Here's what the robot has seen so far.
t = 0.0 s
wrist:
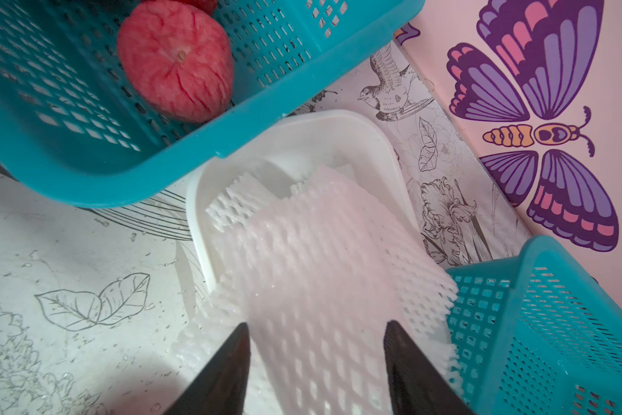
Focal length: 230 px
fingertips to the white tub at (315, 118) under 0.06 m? No.
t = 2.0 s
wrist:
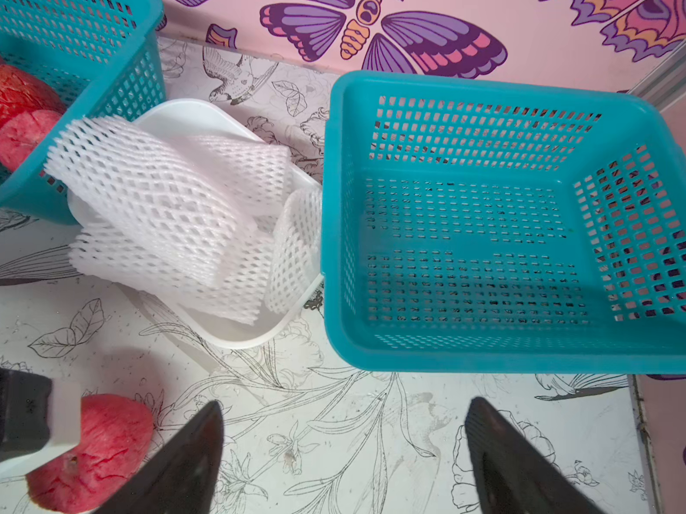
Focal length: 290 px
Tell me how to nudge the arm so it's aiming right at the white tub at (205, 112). Left: 0.152 m, up: 0.071 m.
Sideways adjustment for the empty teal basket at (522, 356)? Right: 0.123 m.
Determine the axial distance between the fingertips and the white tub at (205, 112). 0.280 m.
